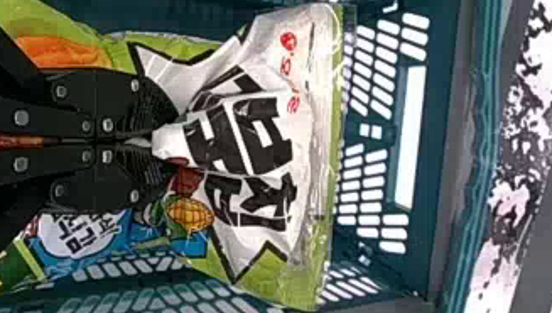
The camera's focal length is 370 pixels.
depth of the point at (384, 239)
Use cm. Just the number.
24.0
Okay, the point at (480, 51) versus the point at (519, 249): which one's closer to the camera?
point at (480, 51)
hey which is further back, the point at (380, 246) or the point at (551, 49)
point at (551, 49)
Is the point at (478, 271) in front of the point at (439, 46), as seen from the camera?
No.
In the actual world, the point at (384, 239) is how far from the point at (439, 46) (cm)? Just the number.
12.5
